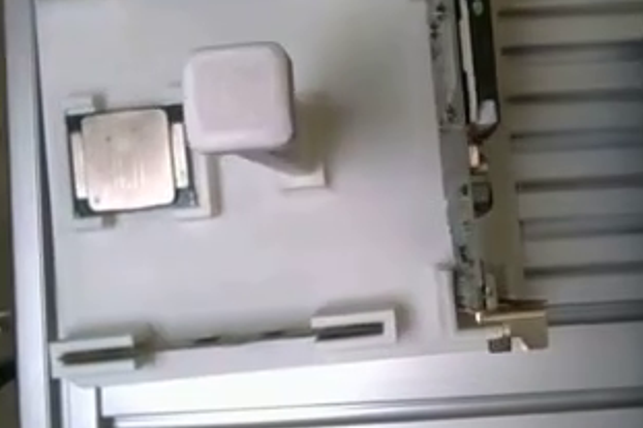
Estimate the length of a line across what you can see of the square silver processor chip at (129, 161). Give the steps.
Real span: about 4.3 cm
Opposite edges: (123, 110), (135, 210)
Span in the image = sqrt((135 - 123)^2 + (210 - 110)^2) = 101 px
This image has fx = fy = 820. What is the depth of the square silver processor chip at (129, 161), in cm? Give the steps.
Depth = focal length * real span / span in the image = 820 * 4.3 / 101 = 34.9 cm
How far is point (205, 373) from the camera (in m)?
0.359
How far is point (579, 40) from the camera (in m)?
0.376
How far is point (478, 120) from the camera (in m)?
0.296
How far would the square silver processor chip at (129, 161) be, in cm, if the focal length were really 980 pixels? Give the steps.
Depth = focal length * real span / span in the image = 980 * 4.3 / 101 = 41.7 cm
